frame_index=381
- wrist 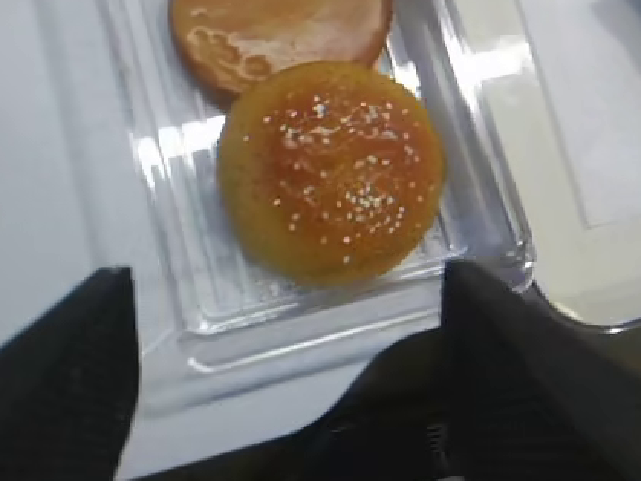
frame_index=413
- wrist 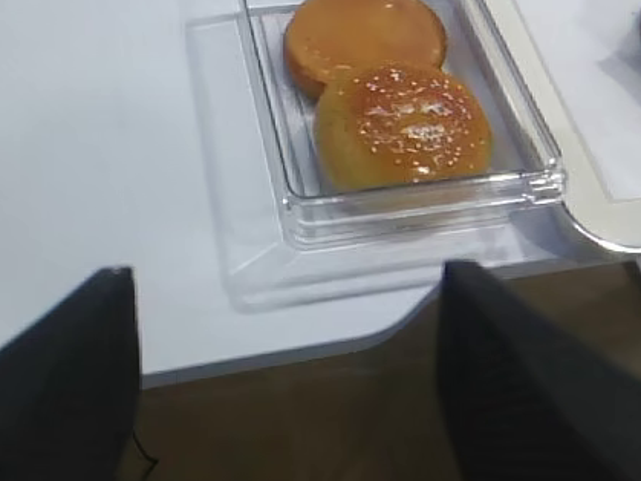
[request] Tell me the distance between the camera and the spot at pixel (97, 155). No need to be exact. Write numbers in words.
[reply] Sixteen inches
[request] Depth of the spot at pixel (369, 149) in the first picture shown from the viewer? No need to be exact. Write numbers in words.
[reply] Eleven inches
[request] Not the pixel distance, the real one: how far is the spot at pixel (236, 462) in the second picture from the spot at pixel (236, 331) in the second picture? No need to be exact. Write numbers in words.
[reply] Thirty-three inches
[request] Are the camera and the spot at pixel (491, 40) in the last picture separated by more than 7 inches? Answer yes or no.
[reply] Yes
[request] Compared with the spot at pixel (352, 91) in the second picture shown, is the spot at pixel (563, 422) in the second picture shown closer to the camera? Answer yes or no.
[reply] Yes
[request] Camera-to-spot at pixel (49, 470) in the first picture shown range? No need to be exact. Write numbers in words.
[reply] Three inches
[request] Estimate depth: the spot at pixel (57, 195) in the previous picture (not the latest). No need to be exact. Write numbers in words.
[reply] Twelve inches
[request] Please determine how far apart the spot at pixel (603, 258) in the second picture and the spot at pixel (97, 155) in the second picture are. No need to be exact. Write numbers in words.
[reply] Ten inches
